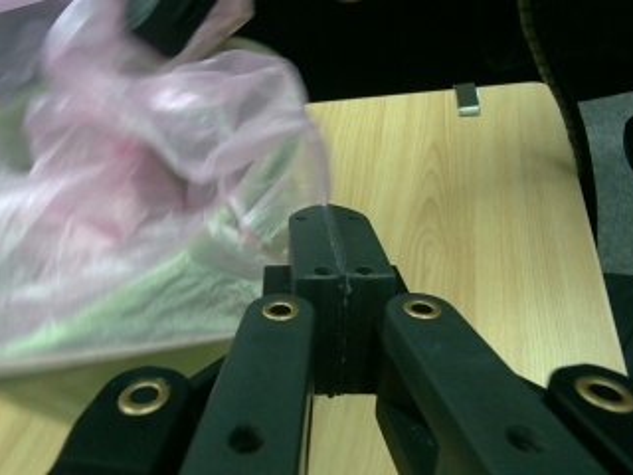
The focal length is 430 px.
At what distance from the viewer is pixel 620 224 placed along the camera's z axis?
3.652ft

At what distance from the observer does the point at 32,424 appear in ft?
1.061

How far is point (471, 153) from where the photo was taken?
0.425 meters

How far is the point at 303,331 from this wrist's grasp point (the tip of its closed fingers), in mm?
45

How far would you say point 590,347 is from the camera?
0.281 metres

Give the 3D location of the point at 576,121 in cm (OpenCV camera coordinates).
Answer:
(19.9, -8.9, 34.0)

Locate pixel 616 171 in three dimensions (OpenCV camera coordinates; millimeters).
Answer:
(823, -183, 1228)

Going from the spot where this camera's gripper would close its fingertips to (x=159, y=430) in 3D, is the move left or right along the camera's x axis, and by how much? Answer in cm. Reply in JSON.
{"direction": "left", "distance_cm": 2.2}

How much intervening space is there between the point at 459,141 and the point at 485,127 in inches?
1.25

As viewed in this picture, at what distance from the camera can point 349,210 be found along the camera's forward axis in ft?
0.432

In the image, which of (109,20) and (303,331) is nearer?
(303,331)

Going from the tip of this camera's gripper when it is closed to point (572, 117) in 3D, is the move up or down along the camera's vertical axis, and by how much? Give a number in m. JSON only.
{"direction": "up", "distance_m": 0.099}

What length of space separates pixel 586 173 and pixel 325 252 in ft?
1.189

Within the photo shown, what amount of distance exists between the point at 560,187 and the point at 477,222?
78 millimetres

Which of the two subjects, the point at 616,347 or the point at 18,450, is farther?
the point at 18,450

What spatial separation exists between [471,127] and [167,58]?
13.74 inches

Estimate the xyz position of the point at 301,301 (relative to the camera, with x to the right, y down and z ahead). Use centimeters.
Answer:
(-0.3, 1.2, 7.8)

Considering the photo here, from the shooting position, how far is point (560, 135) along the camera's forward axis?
414 millimetres

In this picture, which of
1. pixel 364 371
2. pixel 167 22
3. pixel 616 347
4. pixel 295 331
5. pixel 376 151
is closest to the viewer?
pixel 295 331

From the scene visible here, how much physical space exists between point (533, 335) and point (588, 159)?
172mm

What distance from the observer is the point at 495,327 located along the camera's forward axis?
0.991 ft

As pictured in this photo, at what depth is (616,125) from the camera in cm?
135.0

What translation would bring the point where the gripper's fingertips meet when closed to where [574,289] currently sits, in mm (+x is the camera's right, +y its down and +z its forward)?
(177, 29, 195)

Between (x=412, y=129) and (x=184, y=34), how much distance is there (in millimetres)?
333

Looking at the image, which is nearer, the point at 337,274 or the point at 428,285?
the point at 337,274

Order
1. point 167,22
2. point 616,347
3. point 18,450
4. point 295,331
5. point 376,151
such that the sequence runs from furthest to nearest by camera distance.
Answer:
point 376,151 > point 18,450 > point 616,347 > point 167,22 > point 295,331

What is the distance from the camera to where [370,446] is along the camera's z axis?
26.7cm
